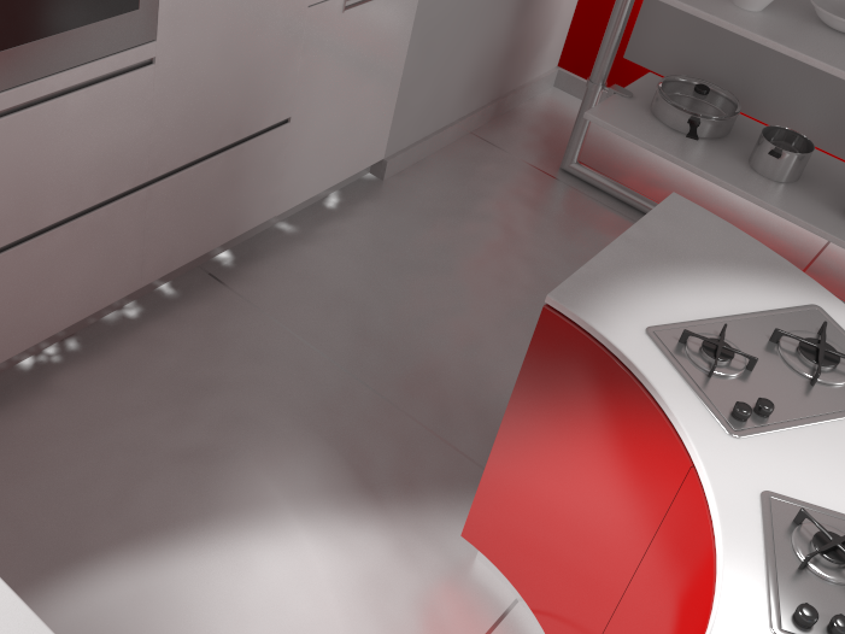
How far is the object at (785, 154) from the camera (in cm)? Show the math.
Endpoints: (755, 143), (806, 165)
Real span ≈ 19.1 cm
Span in the image = √((806 − 755)² + (165 − 143)²) = 56 px
Focal length ≈ 1070 px
Distance from the camera = focal length × real span / span in the image = 1070 × 19.1 / 56 = 364.9 cm
